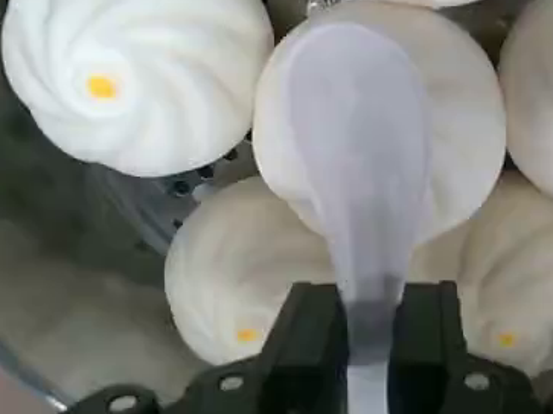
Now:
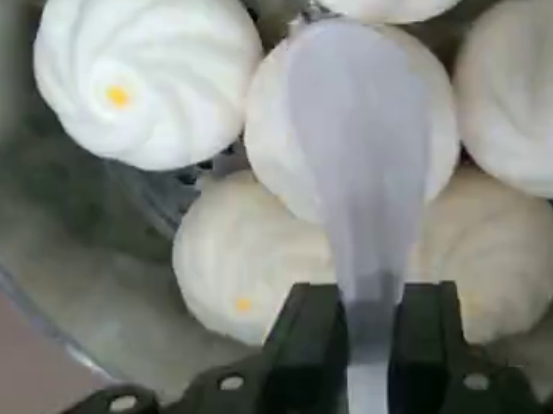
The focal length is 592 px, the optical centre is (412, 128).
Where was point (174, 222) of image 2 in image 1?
[168, 237]
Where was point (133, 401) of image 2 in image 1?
on the gripper
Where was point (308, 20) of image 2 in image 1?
[327, 3]
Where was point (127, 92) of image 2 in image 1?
[112, 84]
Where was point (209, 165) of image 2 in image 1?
[210, 171]
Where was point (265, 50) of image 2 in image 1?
[277, 37]
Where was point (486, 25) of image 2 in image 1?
[539, 11]
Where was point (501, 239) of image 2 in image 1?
[549, 261]
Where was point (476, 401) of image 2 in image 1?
on the gripper
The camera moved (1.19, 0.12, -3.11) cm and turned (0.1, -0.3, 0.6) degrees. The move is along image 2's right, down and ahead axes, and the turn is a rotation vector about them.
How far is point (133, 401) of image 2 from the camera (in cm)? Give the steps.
In image 1: it moves with the camera, so can't triangulate
Depth ≈ 9.7 cm
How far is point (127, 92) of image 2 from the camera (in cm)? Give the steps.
In image 1: (112, 84)
Lens distortion: small
Corrected for the turn = (112, 84) rotated by (-0.1, 0.3, -0.6) degrees = (115, 88)
Disparity in x = 115 − 127 = -12 px
Pixels from centre = 115 − 412 = -297 px
Depth = (focal length × move right − pixels from centre × move ahead) / disparity = (592 × 1.19 − (-297) × (-3.11)) / (-12) = (704.48 − 923.67) / (-12) = -219.19 / (-12) = 18.3 cm
